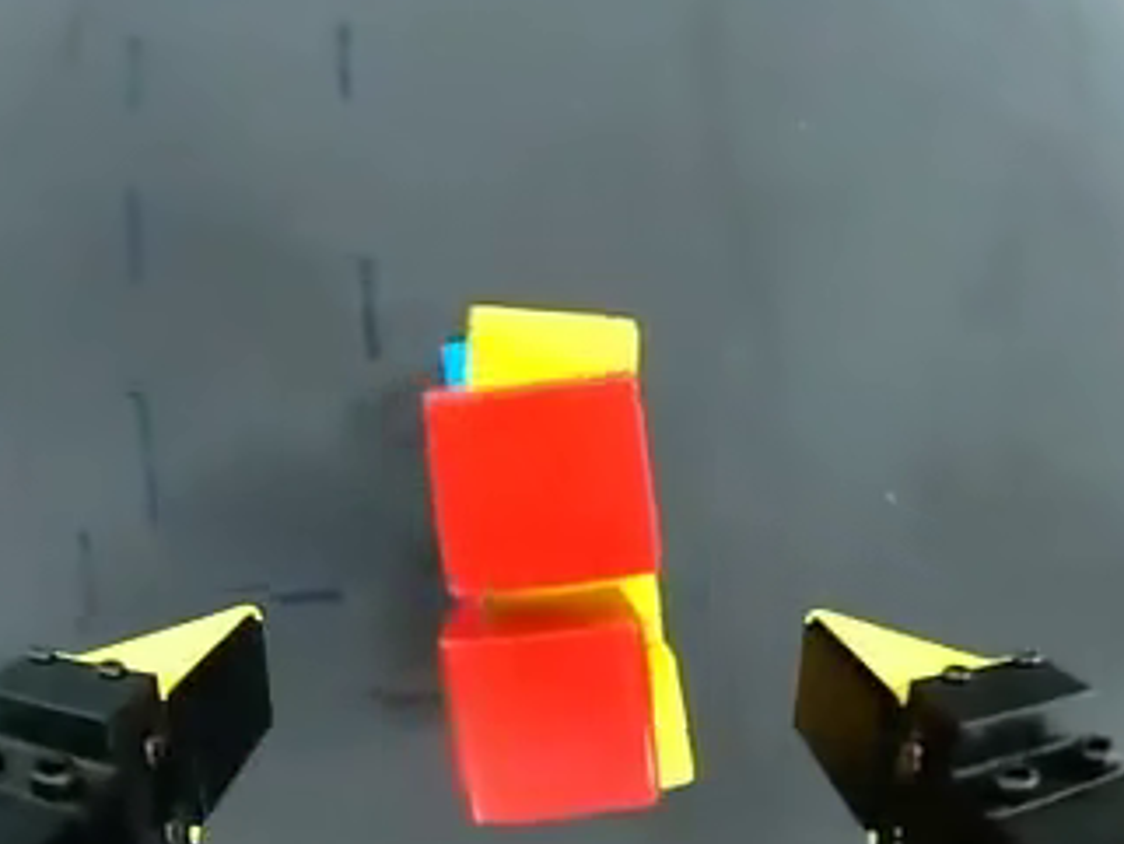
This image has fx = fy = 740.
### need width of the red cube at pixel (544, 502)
About 3.1 centimeters

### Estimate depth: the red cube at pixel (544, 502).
About 10.3 centimeters

